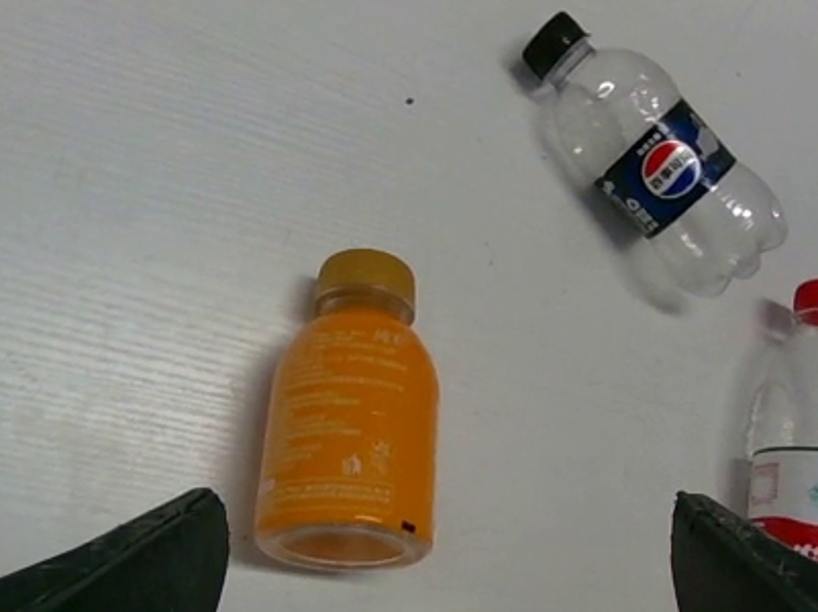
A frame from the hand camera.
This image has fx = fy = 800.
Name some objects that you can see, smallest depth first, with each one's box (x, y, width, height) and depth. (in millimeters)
- orange bottle: [255, 249, 184, 320], 261 mm
- clear Pepsi bottle: [522, 12, 265, 284], 375 mm

